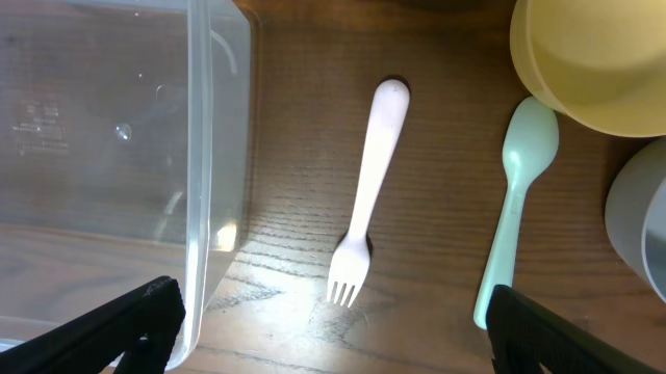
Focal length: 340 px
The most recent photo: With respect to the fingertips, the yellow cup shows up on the right side of the frame.
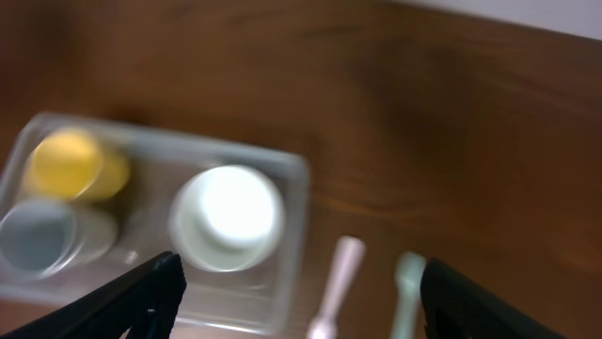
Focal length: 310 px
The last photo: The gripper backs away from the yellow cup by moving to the right.
